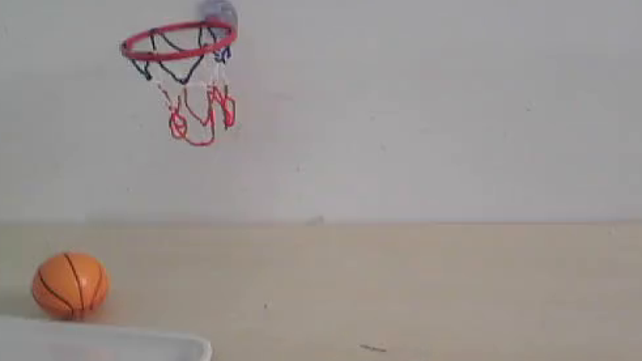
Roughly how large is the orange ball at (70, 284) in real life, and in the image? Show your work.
Actual span: about 5.7 cm
Edge pixels: (70, 253), (70, 318)
Apparent span = 318 - 253 = 65 px
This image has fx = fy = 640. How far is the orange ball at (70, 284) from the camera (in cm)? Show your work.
Distance = focal length * actual span / apparent span = 640 * 5.7 / 65 = 56.1 cm
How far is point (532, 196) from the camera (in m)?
0.676
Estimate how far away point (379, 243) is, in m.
0.675
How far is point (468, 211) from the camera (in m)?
0.696
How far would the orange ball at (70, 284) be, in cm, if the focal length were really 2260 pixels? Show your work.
Distance = focal length * actual span / apparent span = 2260 * 5.7 / 65 = 198.2 cm
